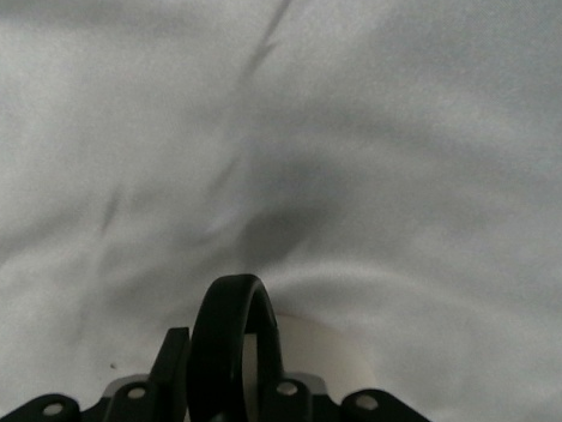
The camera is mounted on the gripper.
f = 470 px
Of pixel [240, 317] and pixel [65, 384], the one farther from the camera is pixel [65, 384].
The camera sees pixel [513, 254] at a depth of 18.3 cm.
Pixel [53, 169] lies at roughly 18.2 cm from the camera.
